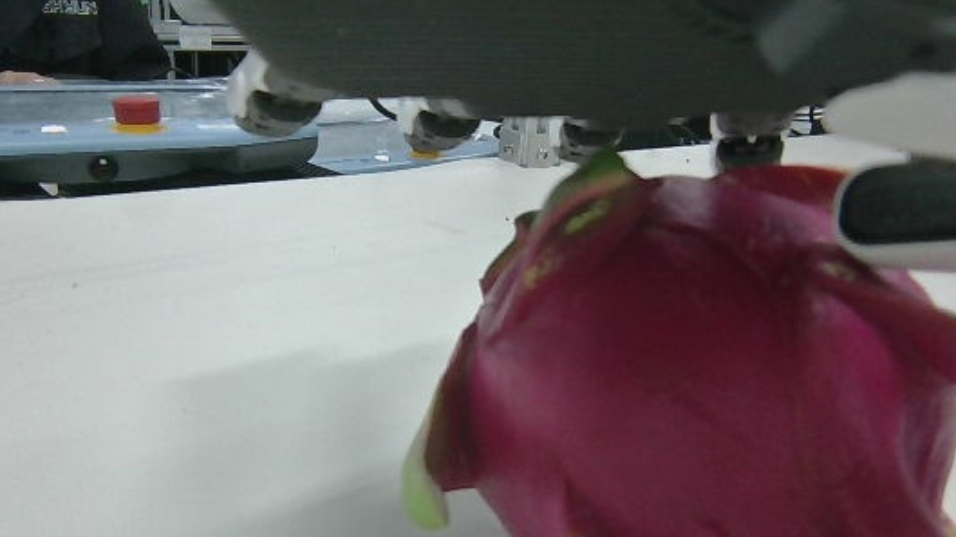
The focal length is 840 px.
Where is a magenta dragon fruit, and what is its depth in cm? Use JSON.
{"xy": [698, 407], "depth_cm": 12.6}
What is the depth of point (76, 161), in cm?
51.7
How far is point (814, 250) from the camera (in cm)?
13.6
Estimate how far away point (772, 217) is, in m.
0.142
